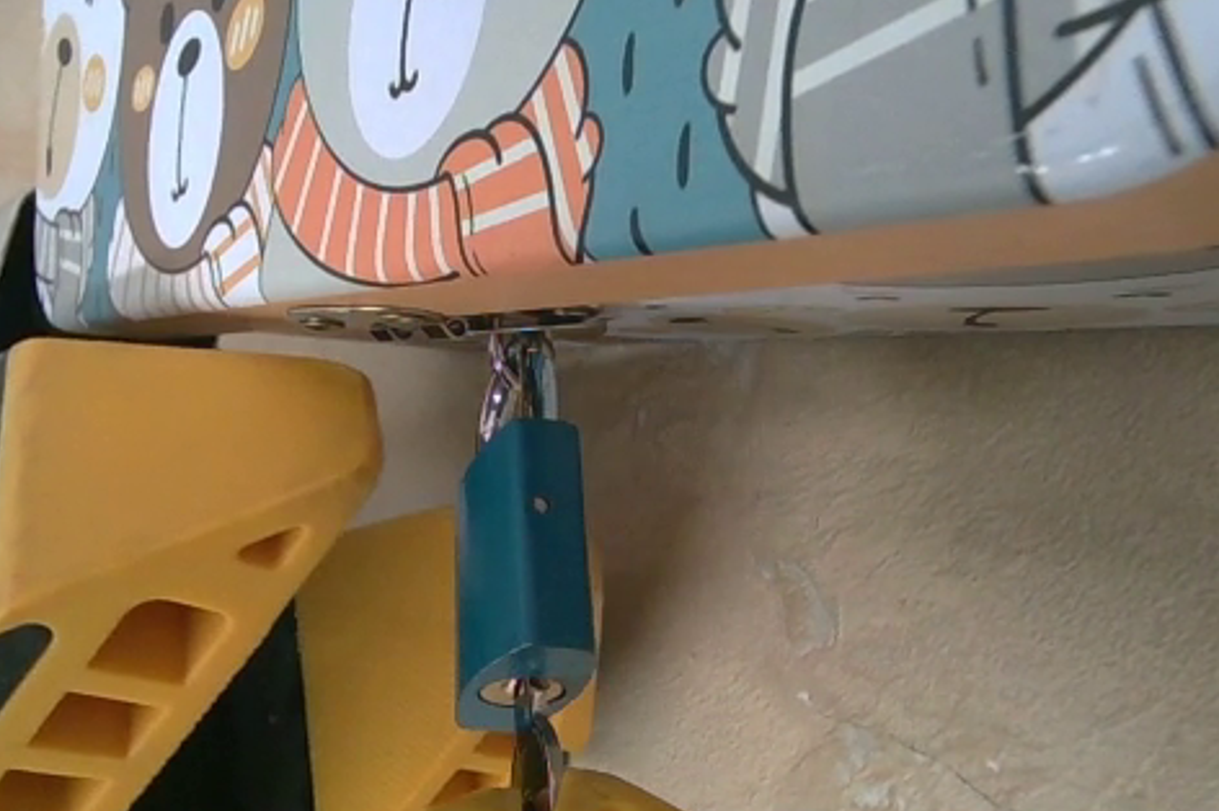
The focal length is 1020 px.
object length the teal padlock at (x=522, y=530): 2.5 cm.
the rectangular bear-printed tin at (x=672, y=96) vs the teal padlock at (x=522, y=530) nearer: The rectangular bear-printed tin.
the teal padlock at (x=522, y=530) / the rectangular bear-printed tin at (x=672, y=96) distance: 4.6 cm.
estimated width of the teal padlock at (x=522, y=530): 1.3 cm.
